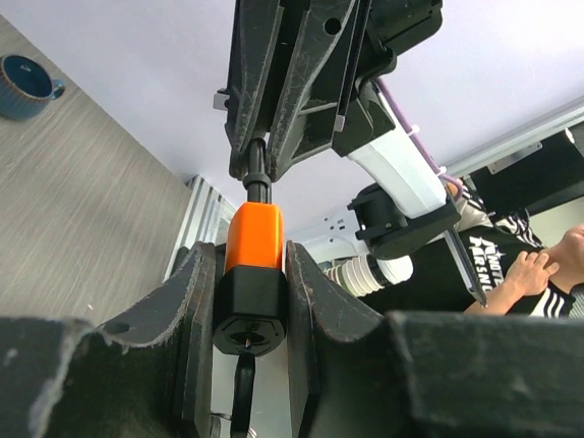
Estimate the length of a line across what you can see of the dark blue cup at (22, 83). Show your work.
Real span ≈ 9.5 cm
Opposite edges: (1, 114), (38, 63)
Span in the image = √((38 - 1)² + (114 - 63)²) = 63 px
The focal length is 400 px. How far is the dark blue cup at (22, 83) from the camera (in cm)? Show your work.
Depth = focal length × real span / span in the image = 400 × 9.5 / 63 = 60.3 cm
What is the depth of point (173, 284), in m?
0.097
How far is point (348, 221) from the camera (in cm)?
57.1
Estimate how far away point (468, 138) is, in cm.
79.6
